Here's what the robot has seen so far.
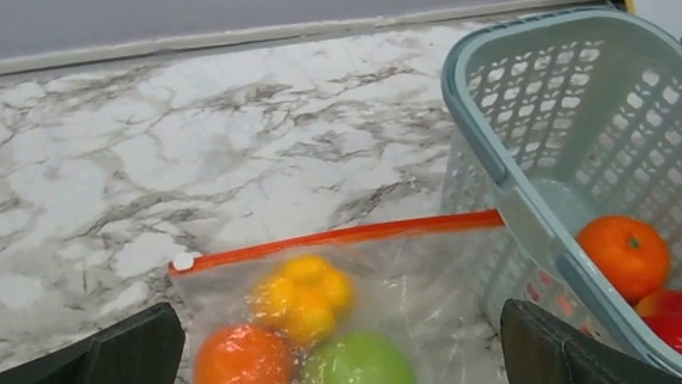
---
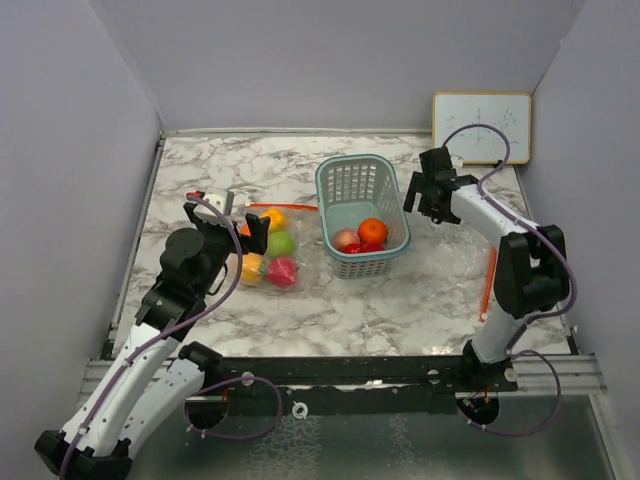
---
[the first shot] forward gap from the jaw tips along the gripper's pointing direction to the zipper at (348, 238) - 19 cm
